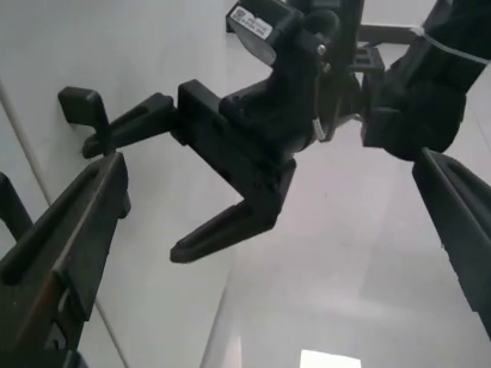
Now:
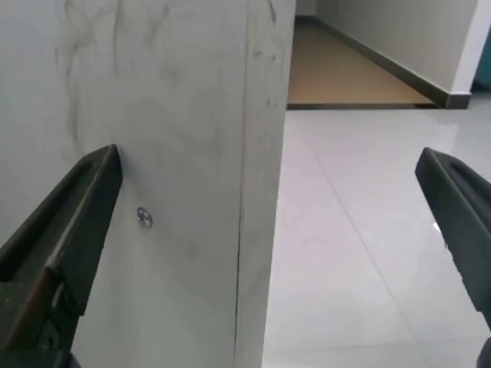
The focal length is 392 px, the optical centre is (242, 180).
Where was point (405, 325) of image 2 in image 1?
out of view
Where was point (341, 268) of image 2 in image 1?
hidden
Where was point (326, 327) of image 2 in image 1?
hidden
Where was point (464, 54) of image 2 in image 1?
out of view
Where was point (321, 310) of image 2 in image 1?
hidden
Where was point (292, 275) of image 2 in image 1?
hidden
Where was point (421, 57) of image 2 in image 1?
out of view
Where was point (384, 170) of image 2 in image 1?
out of view
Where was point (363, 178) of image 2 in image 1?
out of view
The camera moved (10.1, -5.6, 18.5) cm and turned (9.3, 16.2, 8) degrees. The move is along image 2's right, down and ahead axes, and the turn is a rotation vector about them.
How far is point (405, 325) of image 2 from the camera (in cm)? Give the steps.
Match in image 1: out of view, so can't triangulate
Depth by eye ≈ 87.3 cm
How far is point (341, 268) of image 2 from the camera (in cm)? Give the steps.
Match in image 1: hidden, so can't triangulate
Depth by eye ≈ 101.0 cm
